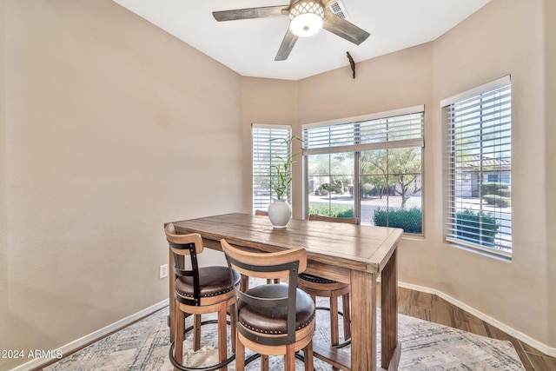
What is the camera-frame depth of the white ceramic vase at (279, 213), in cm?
176.7
